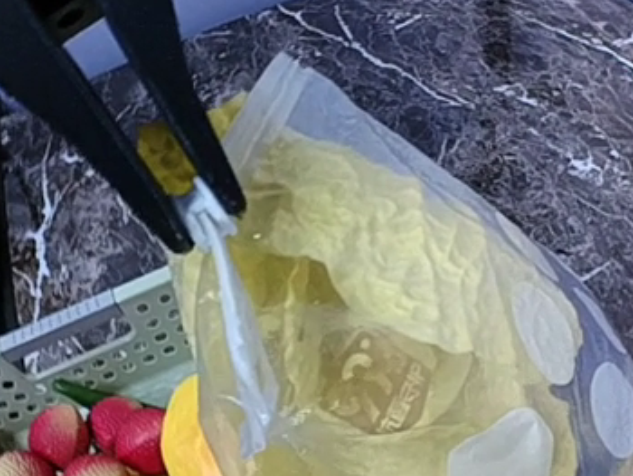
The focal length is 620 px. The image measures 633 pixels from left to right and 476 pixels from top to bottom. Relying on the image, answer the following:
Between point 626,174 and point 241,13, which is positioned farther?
point 241,13

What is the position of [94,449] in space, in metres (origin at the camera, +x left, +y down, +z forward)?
(0.126, 0.124, 0.328)

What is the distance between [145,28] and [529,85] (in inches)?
19.56

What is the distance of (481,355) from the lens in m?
0.136

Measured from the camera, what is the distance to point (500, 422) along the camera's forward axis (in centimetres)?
13.2

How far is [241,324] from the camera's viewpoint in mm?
119

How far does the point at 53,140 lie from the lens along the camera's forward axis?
1.936 feet

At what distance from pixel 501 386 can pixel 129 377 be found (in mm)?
310

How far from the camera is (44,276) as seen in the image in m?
0.473

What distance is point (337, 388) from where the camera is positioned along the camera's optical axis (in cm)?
13.2

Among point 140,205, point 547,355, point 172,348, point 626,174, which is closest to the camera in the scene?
point 140,205

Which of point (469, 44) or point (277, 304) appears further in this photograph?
point (469, 44)

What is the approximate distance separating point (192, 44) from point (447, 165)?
0.342 m

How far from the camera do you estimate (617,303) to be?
39.0 centimetres

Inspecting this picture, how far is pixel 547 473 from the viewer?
138mm

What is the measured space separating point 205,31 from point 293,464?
2.090ft

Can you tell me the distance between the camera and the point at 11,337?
0.335 m

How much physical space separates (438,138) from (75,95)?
432 millimetres

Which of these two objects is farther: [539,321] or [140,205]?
[539,321]

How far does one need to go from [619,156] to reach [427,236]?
1.293 feet

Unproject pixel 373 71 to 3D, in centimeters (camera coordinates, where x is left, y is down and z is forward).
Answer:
(-5.6, -16.0, 58.4)

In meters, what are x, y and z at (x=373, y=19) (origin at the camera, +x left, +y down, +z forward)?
(-0.065, -0.238, 0.649)

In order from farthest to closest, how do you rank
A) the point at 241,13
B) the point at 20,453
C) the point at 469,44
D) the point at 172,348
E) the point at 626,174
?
1. the point at 241,13
2. the point at 469,44
3. the point at 626,174
4. the point at 172,348
5. the point at 20,453
